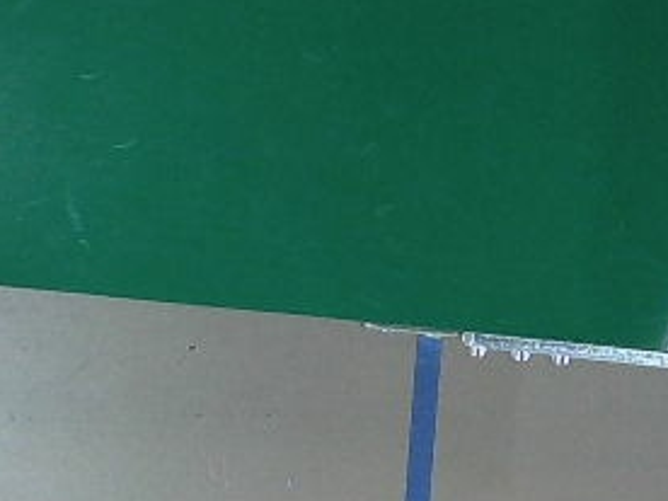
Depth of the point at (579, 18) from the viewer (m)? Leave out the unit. 0.357
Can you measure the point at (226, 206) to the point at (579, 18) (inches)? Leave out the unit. 4.9
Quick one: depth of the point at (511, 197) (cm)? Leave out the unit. 36.2
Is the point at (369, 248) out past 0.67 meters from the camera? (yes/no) no
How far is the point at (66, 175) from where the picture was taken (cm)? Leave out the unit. 35.6
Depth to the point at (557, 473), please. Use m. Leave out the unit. 0.447
